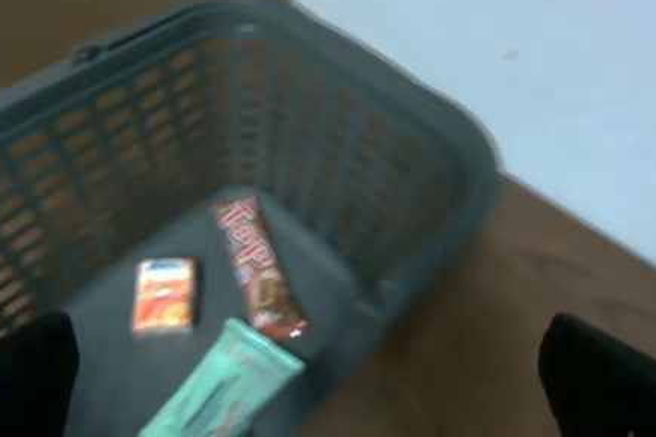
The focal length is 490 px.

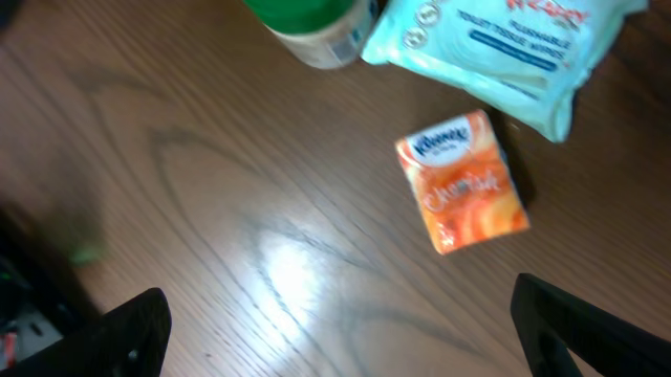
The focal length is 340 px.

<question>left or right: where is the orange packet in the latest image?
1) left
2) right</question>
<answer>2</answer>
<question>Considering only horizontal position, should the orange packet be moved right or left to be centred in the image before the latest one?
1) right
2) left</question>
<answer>1</answer>
